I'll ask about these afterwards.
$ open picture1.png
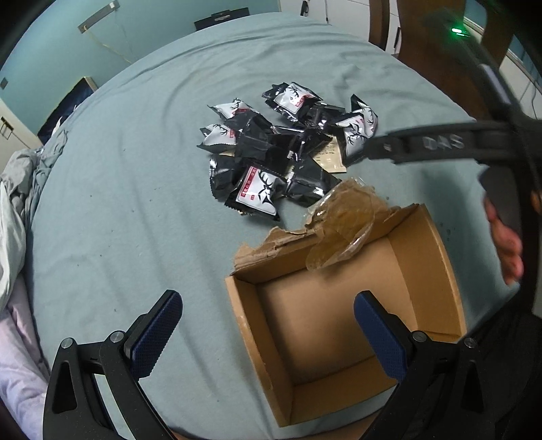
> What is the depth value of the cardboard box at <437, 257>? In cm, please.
13.7 cm
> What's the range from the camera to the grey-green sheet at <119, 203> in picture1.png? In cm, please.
26.3 cm
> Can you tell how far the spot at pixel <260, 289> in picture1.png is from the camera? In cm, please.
21.4 cm
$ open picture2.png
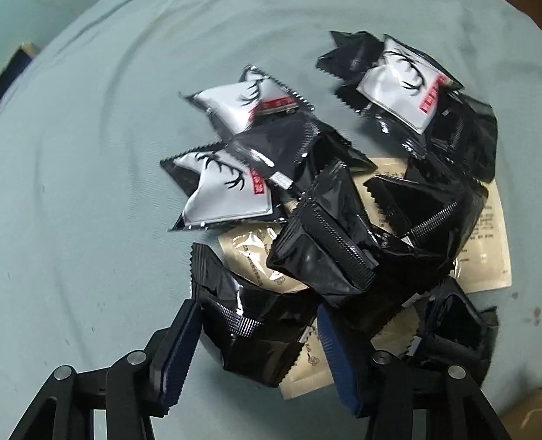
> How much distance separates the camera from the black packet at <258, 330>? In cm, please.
10.2 cm
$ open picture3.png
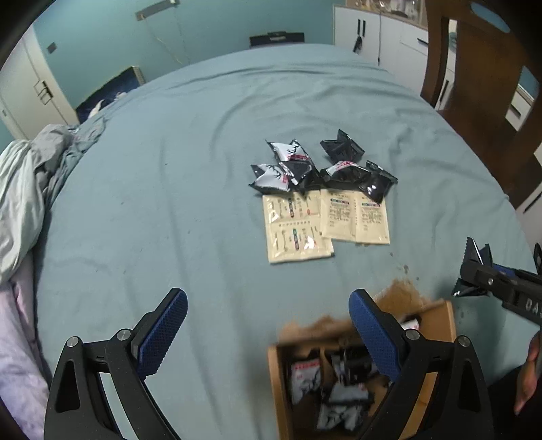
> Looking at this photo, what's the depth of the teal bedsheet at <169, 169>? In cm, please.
33.0 cm
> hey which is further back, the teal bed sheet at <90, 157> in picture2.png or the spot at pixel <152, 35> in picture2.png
the spot at pixel <152, 35> in picture2.png
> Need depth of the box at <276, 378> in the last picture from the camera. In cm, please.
13.0 cm
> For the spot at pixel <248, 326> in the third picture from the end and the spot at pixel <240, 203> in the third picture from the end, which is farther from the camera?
the spot at pixel <240, 203> in the third picture from the end
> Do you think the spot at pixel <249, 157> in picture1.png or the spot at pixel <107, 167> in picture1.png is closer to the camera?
the spot at pixel <249, 157> in picture1.png
